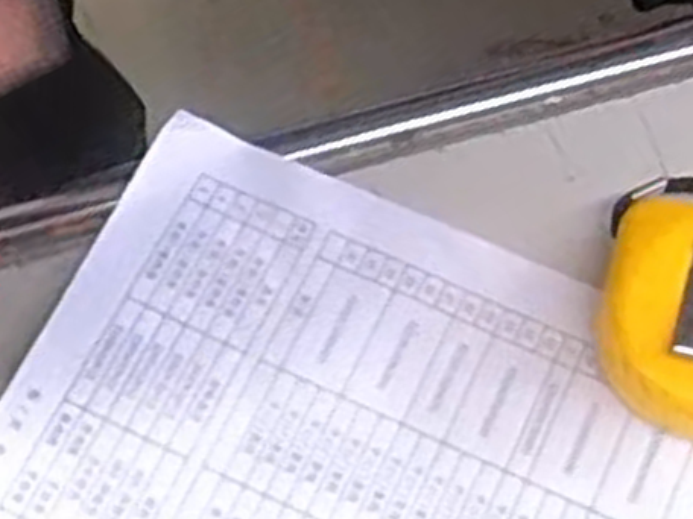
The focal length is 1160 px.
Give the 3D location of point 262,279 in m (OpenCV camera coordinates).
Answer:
(-0.024, 0.006, 0.339)

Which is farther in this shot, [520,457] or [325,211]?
[325,211]

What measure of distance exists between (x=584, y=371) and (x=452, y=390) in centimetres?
3.8

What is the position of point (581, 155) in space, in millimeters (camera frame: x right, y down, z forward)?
(71, -31, 346)

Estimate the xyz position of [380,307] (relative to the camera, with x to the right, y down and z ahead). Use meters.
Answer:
(0.010, 0.014, 0.334)

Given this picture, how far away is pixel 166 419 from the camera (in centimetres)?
32.5

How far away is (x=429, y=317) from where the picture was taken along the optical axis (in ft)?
1.09

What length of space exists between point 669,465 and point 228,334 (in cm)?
12.8

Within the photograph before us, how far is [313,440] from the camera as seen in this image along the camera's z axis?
0.32 meters

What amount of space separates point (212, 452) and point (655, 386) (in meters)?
0.12

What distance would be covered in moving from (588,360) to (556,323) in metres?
0.01

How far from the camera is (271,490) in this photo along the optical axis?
0.32m

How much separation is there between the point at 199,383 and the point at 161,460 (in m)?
0.02

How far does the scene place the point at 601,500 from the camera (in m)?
0.31

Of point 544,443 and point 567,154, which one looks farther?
point 567,154

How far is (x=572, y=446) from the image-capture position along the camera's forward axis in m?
0.31

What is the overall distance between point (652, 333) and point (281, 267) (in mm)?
109

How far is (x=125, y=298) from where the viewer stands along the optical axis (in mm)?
337

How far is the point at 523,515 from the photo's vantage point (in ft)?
1.01

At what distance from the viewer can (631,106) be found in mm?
351
